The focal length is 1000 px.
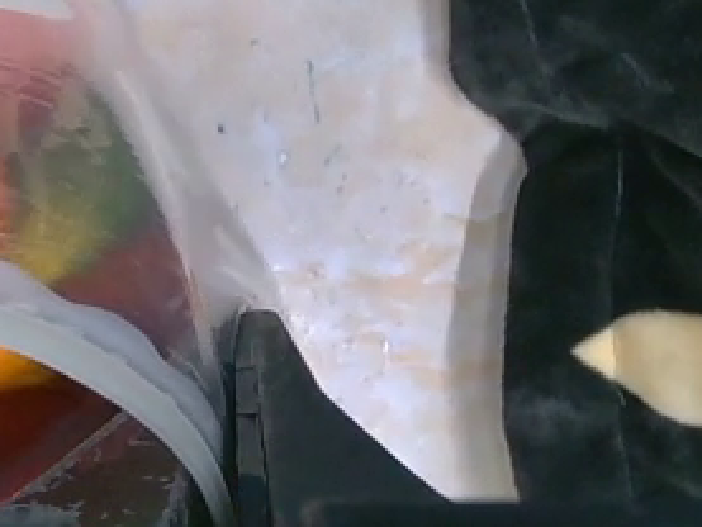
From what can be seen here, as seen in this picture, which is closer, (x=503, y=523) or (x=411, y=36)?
(x=503, y=523)

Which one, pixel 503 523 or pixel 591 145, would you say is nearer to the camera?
pixel 503 523

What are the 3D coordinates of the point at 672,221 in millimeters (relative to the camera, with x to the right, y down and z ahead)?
(108, -15, 345)

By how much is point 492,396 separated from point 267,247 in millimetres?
112

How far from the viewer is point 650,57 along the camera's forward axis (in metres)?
0.314

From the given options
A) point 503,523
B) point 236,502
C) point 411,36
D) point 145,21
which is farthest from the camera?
point 411,36

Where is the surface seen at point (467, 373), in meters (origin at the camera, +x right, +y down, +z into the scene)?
(0.046, 0.043, 0.408)

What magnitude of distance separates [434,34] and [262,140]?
0.269 ft

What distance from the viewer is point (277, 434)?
0.306 feet

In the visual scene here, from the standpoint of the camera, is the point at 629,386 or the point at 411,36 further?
the point at 411,36

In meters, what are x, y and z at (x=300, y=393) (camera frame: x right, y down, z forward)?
(-0.005, 0.013, 0.105)

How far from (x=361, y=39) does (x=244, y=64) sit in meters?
0.048

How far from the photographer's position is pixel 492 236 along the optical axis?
0.407 meters

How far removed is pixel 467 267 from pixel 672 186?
3.60 inches

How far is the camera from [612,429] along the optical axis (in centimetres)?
36.6

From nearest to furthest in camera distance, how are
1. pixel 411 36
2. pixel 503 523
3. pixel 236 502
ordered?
pixel 503 523
pixel 236 502
pixel 411 36

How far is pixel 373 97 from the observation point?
1.270ft

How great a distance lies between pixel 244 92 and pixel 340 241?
69 mm

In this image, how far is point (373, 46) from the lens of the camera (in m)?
0.385

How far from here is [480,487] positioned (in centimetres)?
41.4

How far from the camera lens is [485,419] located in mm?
412

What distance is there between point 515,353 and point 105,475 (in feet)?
0.979

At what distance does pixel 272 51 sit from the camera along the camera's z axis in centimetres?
37.3
